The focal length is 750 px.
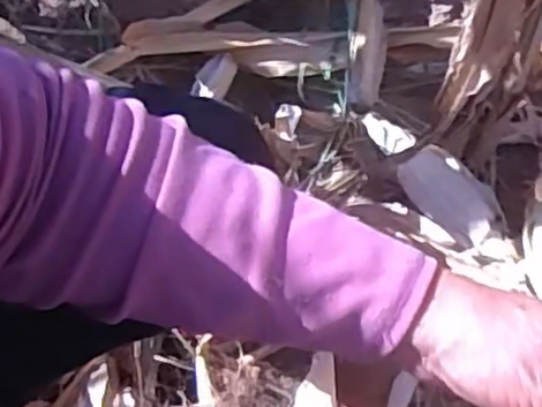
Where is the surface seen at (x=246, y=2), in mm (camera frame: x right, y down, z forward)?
(-32, -260, 961)

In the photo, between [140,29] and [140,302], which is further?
[140,29]

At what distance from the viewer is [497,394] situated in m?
0.32

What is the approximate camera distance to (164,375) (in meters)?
0.80

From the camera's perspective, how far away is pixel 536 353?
32.4cm

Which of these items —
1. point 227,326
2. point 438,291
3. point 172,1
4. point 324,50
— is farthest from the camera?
point 172,1

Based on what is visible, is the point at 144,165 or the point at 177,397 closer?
the point at 144,165

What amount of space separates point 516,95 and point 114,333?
18.93 inches

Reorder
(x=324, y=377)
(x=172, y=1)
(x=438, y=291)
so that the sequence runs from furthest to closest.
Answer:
(x=172, y=1), (x=324, y=377), (x=438, y=291)

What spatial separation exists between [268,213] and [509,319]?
120 mm

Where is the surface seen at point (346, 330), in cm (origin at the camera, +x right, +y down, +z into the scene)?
(3.6, 5.9, 35.9)

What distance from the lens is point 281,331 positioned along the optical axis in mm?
374

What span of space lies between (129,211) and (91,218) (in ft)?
0.06

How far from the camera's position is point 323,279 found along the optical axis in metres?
0.35

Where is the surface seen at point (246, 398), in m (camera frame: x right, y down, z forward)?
(-0.025, 0.198, 0.796)

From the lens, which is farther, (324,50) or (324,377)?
(324,50)

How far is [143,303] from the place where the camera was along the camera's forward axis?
1.265 ft

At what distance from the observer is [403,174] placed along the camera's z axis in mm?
874

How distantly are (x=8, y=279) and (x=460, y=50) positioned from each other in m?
0.48

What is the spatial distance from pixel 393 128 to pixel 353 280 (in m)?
0.59

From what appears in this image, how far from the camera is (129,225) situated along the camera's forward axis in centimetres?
36.2

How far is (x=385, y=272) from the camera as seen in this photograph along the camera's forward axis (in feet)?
1.14

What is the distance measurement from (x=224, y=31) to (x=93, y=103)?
570 mm
